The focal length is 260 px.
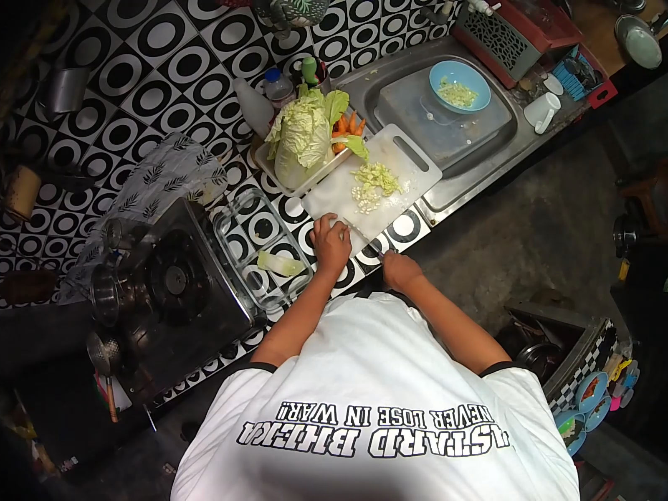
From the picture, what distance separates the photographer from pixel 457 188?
0.60m

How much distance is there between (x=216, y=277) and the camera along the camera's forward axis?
0.55 meters

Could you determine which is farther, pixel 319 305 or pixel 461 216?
pixel 461 216

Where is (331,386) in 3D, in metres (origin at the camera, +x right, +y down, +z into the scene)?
(-0.005, 0.146, 0.250)

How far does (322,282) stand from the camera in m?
0.51

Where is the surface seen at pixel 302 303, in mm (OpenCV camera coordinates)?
(-59, 99, 473)

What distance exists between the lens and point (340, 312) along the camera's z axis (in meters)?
0.45

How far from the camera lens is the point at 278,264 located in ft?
2.11

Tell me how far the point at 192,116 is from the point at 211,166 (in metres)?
0.21

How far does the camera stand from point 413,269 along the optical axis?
1.720ft

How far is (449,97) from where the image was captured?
0.56m

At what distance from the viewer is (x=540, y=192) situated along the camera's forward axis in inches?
52.32

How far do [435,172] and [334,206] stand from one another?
272 millimetres

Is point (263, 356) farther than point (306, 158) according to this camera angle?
No

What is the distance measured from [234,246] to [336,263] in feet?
0.96

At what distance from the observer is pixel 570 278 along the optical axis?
1273mm

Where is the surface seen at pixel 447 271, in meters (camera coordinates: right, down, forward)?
(0.657, 0.121, 1.390)

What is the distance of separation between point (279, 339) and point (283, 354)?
0.03 meters

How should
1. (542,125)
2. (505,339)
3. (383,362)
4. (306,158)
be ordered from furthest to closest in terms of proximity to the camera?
1. (505,339)
2. (542,125)
3. (306,158)
4. (383,362)

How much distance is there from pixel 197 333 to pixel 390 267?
52.2cm

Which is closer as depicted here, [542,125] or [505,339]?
[542,125]

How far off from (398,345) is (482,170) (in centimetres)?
54.6

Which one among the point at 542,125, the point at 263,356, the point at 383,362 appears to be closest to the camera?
the point at 383,362
